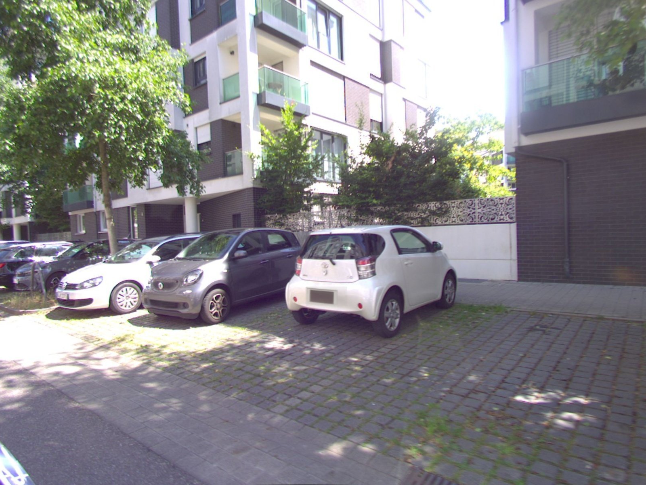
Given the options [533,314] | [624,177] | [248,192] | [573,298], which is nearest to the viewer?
[533,314]

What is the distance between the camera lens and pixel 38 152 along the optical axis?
29.1 feet

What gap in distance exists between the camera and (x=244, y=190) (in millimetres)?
15302

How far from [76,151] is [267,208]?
6252mm

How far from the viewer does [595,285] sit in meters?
8.33

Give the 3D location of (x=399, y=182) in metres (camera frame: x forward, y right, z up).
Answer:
(11.47, 2.15, 1.64)

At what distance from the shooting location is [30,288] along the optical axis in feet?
34.5

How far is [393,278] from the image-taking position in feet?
17.6

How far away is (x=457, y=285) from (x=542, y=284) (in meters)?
3.03

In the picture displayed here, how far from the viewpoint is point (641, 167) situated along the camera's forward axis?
26.3 feet

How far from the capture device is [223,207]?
17434mm

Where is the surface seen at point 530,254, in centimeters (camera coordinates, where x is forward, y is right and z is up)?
(927, 466, -27)

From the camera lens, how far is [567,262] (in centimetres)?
877

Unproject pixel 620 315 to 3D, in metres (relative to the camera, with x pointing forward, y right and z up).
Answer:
(5.85, 4.17, -0.99)

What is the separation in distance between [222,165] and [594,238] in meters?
12.5

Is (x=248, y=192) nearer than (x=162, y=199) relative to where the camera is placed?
Yes

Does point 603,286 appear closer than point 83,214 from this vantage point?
Yes

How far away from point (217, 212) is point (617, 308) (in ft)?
49.9

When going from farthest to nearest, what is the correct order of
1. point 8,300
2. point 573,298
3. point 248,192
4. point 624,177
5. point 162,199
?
point 162,199, point 248,192, point 8,300, point 624,177, point 573,298

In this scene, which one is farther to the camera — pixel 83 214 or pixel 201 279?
pixel 83 214

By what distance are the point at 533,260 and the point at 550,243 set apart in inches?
19.8

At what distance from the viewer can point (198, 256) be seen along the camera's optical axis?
707cm

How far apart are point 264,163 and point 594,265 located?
1043 centimetres
